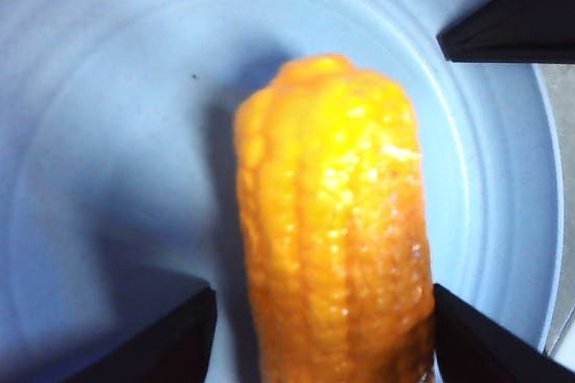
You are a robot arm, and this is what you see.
1. If you were moving the plate located at (129, 46) instead, would you move it right or left, as the camera sees it, to put it dead centre?
right
2. Would the plate located at (129, 46) be cut away before the middle if you cropped the photo bit by bit from its left side?
yes
